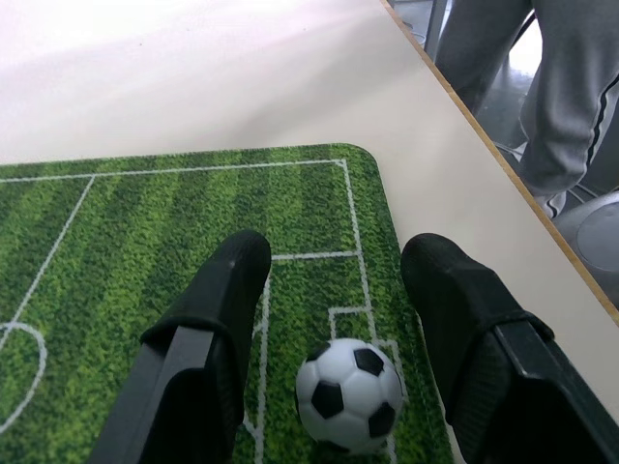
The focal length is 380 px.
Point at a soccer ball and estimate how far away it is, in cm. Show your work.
Pixel: (349, 387)
Edges: (299, 370), (395, 418)
Span in pixels = sqrt((395 - 299)^2 + (418 - 370)^2) = 107 px
True span: about 2.4 cm
Distance = focal length * true span / span in pixels = 380 * 2.4 / 107 = 8.5 cm
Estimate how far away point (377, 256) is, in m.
0.12
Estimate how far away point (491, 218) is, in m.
0.13
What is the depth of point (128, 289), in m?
0.12
